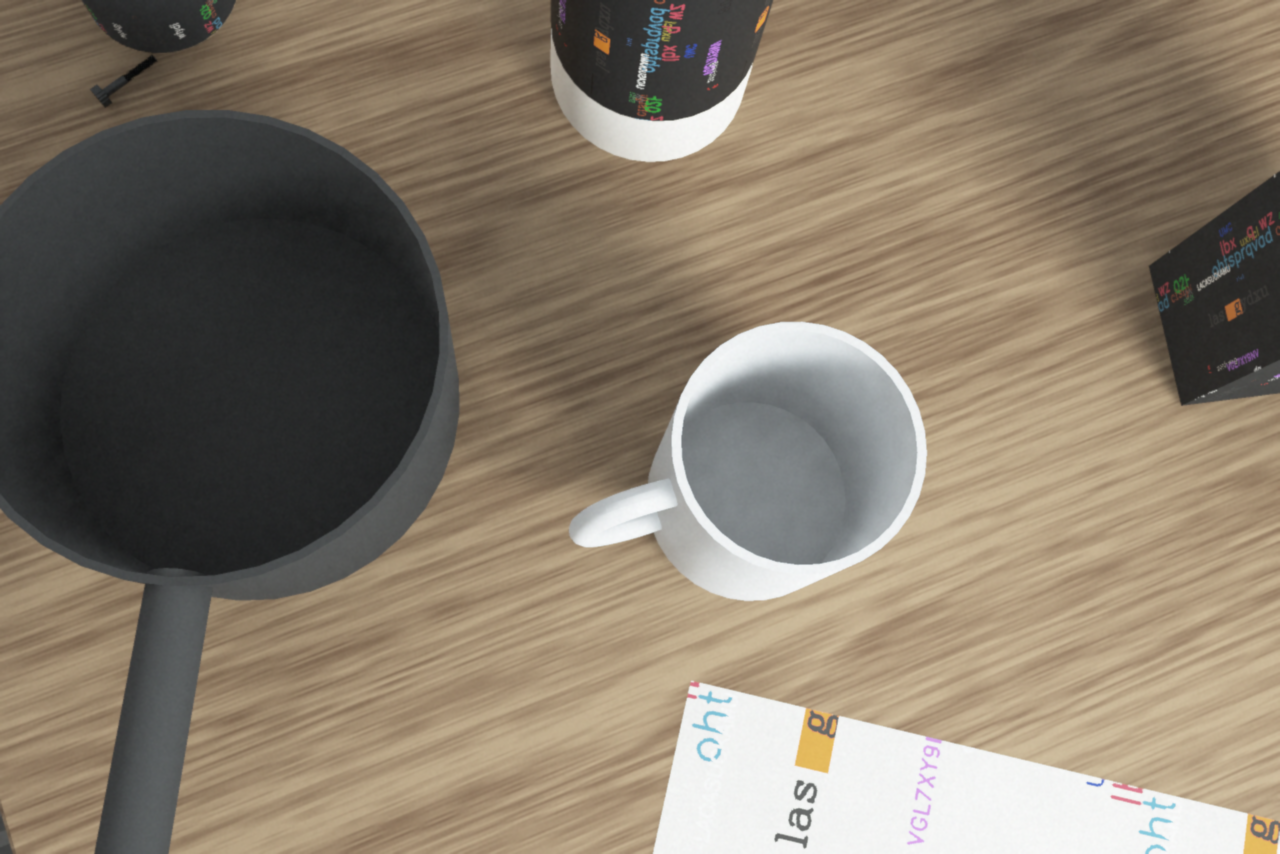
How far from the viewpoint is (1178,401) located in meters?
0.557

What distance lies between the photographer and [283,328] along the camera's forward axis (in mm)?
531

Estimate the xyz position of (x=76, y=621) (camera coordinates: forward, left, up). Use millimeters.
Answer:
(504, 224, -77)

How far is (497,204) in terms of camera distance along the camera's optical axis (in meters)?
0.554

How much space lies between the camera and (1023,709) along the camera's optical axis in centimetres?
52.4

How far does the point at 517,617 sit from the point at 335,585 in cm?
7.5

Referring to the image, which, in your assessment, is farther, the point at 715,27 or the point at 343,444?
the point at 343,444

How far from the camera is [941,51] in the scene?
23.03 inches

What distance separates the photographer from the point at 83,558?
417 millimetres

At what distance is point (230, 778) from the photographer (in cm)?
49.6

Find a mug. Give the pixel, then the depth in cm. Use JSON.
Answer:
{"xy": [775, 465], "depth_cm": 53.4}

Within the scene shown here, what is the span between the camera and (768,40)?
0.580 m

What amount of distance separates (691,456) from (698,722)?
0.109 meters

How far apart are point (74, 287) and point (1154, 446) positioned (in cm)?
45.6

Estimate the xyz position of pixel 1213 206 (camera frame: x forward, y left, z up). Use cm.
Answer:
(57.8, -26.1, 10.1)

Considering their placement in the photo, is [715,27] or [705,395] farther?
[705,395]

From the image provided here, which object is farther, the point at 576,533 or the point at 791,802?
the point at 791,802

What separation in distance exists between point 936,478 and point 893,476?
92 mm
